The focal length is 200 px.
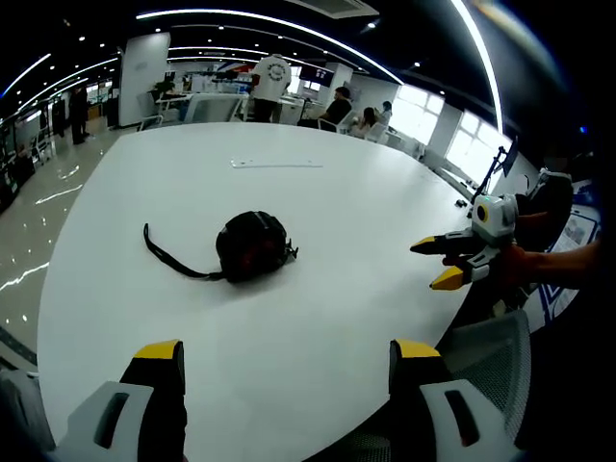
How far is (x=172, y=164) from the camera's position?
0.46 meters

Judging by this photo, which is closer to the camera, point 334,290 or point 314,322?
point 314,322

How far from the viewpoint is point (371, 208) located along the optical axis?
0.49m

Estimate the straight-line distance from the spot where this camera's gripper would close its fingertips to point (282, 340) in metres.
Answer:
0.12

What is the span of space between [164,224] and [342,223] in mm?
343

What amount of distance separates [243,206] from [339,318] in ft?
0.87

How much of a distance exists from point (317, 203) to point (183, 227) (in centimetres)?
28.0

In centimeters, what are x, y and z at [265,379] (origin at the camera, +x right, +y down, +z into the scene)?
(-3.1, 14.6, 18.1)

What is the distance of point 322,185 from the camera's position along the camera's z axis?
51.7 centimetres

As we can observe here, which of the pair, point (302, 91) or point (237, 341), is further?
point (302, 91)

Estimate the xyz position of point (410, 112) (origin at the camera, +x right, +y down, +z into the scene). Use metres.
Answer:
(2.919, -3.289, 3.693)

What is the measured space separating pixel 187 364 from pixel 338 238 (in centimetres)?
31.5

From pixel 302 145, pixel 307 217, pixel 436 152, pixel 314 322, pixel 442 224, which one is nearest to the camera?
pixel 314 322

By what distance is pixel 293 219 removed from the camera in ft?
1.26

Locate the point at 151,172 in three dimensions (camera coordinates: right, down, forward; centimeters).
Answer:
(-37.4, -18.5, 41.6)

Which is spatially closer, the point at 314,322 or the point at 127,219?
the point at 314,322

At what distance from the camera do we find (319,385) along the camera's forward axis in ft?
0.61

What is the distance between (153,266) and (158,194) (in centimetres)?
19.8

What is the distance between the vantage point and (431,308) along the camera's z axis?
0.29 m

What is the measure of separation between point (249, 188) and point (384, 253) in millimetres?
317

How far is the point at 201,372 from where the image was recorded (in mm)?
170

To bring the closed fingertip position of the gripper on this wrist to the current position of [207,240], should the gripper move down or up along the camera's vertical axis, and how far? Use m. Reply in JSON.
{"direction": "up", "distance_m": 0.064}

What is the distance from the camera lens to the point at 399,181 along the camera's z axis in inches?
28.97

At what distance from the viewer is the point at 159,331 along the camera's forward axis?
0.19m

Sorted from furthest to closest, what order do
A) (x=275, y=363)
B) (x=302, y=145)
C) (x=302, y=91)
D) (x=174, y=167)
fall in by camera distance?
(x=302, y=91) > (x=302, y=145) > (x=174, y=167) > (x=275, y=363)

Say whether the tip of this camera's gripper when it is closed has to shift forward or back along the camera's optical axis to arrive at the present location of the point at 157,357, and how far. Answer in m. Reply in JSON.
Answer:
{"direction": "back", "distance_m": 0.051}

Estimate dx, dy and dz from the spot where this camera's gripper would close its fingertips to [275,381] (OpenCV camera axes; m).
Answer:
(-0.023, 0.090, 0.067)
